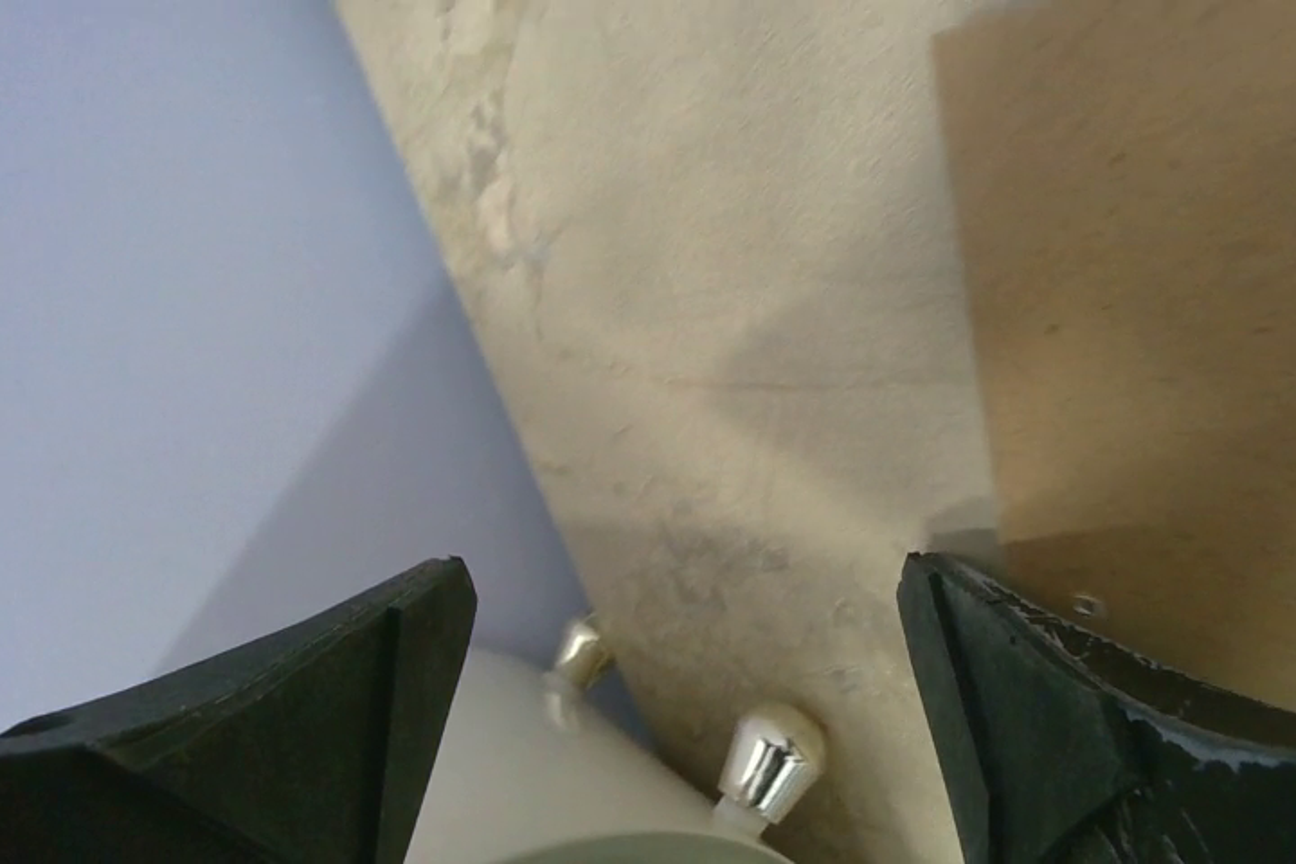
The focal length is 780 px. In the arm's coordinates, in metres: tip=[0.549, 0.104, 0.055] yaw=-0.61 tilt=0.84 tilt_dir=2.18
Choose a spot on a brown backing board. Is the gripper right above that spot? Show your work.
Brown backing board: at (1215, 153)
Going straight down, the gripper lands at: (808, 496)
Error right in the picture ≈ 0.058 m
Error up in the picture ≈ 0.082 m
Picture right, in the arm's axes = (cos(yaw), sin(yaw)) = (cos(-0.61), sin(-0.61)) = (0.820, -0.573)
Picture up, in the arm's axes = (-sin(yaw), cos(yaw)) = (0.573, 0.820)
Move = error right × picture right + error up × picture up = 0.058 × (0.820, -0.573) + 0.082 × (0.573, 0.820) = (0.095, 0.034) m
Target = tip + move = (0.549, 0.104) + (0.095, 0.034) = (0.644, 0.138) m
Distance to move = √(0.095² + 0.034²) = 0.101 m
Lined up (within 0.02 m)? 0.101 ≥ 0.02, so no
